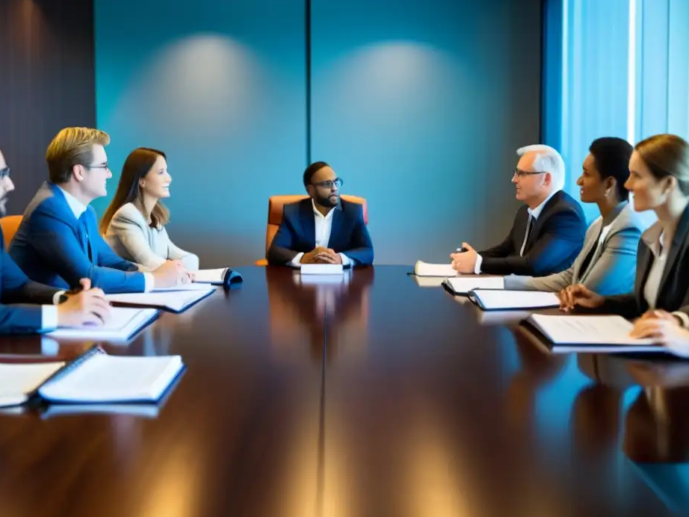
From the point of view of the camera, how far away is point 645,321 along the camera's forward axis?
1776mm

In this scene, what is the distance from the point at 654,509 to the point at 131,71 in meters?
6.39

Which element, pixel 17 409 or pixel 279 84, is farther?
pixel 279 84

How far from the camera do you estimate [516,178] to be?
12.7 ft

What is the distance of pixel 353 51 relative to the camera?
646 cm

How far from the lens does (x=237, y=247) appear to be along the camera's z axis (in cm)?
669

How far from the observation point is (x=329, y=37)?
6447 mm

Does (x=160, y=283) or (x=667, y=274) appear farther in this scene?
(x=160, y=283)

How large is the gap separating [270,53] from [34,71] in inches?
78.7

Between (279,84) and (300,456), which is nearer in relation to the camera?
(300,456)

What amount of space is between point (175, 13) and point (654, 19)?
13.6 feet

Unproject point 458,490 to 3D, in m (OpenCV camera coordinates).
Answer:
(0.15, 0.31, 0.98)

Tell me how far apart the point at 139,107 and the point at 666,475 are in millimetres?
6242

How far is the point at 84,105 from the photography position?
6370mm

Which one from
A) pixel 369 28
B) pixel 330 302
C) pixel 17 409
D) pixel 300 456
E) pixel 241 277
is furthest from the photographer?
pixel 369 28

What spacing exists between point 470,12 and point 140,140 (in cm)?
313

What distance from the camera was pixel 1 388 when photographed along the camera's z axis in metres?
1.40

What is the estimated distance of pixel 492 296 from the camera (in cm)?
262

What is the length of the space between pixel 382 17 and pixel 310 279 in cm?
373

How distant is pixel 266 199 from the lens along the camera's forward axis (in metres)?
6.63

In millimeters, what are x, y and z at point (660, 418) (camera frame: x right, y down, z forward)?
(545, 276, 1274)

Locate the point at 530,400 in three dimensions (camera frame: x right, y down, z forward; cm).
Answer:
(35, 27, 139)

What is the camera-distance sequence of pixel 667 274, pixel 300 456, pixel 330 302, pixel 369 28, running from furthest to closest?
pixel 369 28 → pixel 330 302 → pixel 667 274 → pixel 300 456
